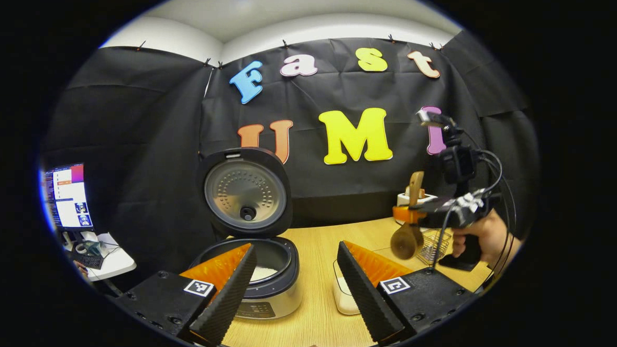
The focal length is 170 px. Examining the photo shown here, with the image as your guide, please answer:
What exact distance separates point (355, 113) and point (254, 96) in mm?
593

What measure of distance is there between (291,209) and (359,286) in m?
0.292

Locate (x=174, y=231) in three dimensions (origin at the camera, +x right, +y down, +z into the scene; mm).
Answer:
(-742, 366, 652)

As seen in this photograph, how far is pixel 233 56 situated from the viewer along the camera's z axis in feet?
2.911

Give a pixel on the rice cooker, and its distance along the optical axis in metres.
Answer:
[257, 294], 0.163 metres

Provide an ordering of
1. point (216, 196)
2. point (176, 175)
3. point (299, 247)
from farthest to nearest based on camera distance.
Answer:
point (176, 175), point (299, 247), point (216, 196)

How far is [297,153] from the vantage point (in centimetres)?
81.7

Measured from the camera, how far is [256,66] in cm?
85.1

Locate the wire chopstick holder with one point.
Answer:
(433, 245)

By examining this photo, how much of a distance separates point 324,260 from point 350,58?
1113 mm

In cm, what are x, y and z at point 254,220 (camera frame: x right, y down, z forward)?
(-12.6, 12.7, 36.4)

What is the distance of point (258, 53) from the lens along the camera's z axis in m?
0.849

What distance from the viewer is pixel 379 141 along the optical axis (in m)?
0.728

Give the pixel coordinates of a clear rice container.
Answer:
(344,300)

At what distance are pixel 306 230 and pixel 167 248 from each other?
811 millimetres

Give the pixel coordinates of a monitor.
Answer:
(69, 195)

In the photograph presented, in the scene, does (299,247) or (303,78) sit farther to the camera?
(303,78)

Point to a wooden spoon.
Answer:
(406, 239)

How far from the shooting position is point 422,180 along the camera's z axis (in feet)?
2.285

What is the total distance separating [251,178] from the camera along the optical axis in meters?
0.336

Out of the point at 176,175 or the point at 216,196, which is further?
the point at 176,175

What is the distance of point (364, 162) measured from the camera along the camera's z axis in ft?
2.485
